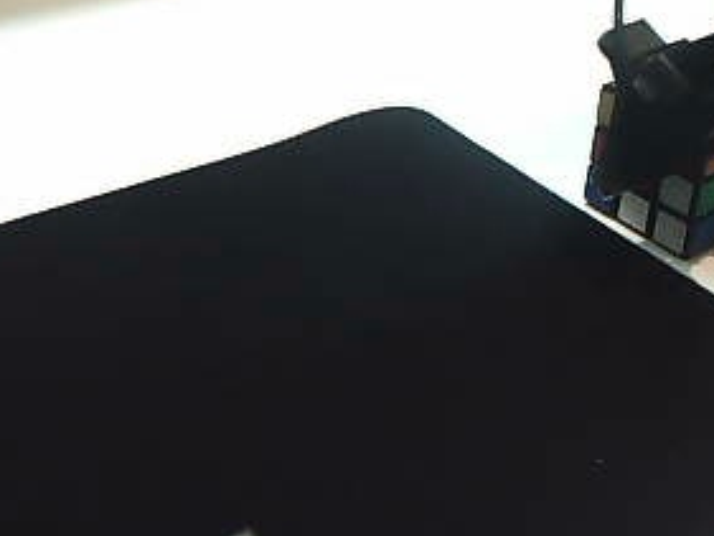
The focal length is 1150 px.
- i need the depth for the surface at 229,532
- Roughly 0.343 meters
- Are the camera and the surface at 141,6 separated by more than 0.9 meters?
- No
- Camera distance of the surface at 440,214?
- Roughly 0.488 meters
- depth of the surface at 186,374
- Roughly 0.399 meters
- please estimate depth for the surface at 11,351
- Roughly 0.408 meters
